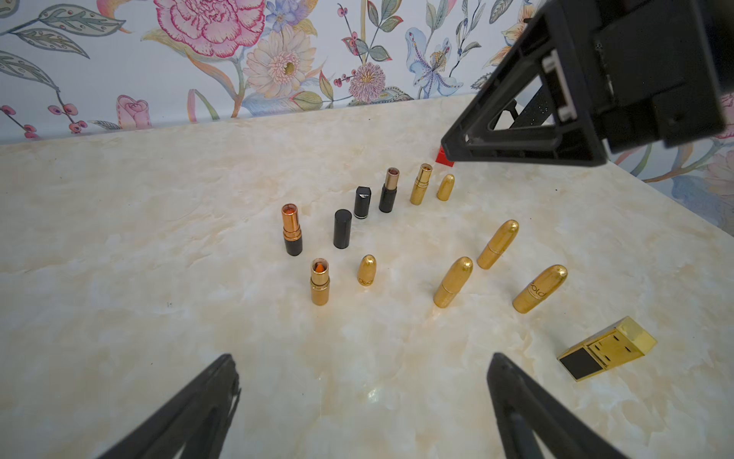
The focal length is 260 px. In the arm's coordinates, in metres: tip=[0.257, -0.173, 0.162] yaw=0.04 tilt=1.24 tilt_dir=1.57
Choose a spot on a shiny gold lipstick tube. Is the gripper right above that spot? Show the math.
Shiny gold lipstick tube: pixel (551, 278)
Going straight down, the gripper lands at: (341, 433)
Offset right in the image ≈ 0.195 m
Offset up in the image ≈ 0.107 m
Image right, in the arm's axes = (cos(yaw), sin(yaw)) = (cos(0.04), sin(0.04)) = (0.999, 0.040)
Image up, in the arm's axes = (-sin(yaw), cos(yaw)) = (-0.040, 0.999)
Move = offset right · image right + offset up · image up = 0.195 · (0.999, 0.040) + 0.107 · (-0.040, 0.999) = (0.191, 0.115) m
Goal = tip + move = (0.257, -0.173) + (0.191, 0.115) = (0.448, -0.058) m
Distance to move = √(0.191² + 0.115²) = 0.223 m
Lined up (within 0.02 m)? 0.223 ≥ 0.02, so no
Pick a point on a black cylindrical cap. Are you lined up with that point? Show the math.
Black cylindrical cap: pixel (342, 217)
Going straight down, the gripper lands at: (341, 433)
Offset right in the image ≈ -0.011 m
Offset up in the image ≈ 0.180 m
Image right, in the arm's axes = (cos(yaw), sin(yaw)) = (cos(0.04), sin(0.04)) = (0.999, 0.040)
Image up, in the arm's axes = (-sin(yaw), cos(yaw)) = (-0.040, 0.999)
Move = offset right · image right + offset up · image up = -0.011 · (0.999, 0.040) + 0.180 · (-0.040, 0.999) = (-0.018, 0.179) m
Goal = tip + move = (0.257, -0.173) + (-0.018, 0.179) = (0.239, 0.006) m
Distance to move = √((-0.018)² + 0.179²) = 0.180 m
Lined up (within 0.02 m)? 0.180 ≥ 0.02, so no
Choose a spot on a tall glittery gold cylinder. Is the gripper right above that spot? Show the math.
Tall glittery gold cylinder: pixel (424, 174)
Going straight down, the gripper lands at: (341, 433)
Offset right in the image ≈ 0.098 m
Offset up in the image ≈ 0.263 m
Image right, in the arm's axes = (cos(yaw), sin(yaw)) = (cos(0.04), sin(0.04)) = (0.999, 0.040)
Image up, in the arm's axes = (-sin(yaw), cos(yaw)) = (-0.040, 0.999)
Move = offset right · image right + offset up · image up = 0.098 · (0.999, 0.040) + 0.263 · (-0.040, 0.999) = (0.087, 0.267) m
Goal = tip + move = (0.257, -0.173) + (0.087, 0.267) = (0.344, 0.094) m
Distance to move = √(0.087² + 0.267²) = 0.281 m
Lined up (within 0.02 m)? 0.281 ≥ 0.02, so no
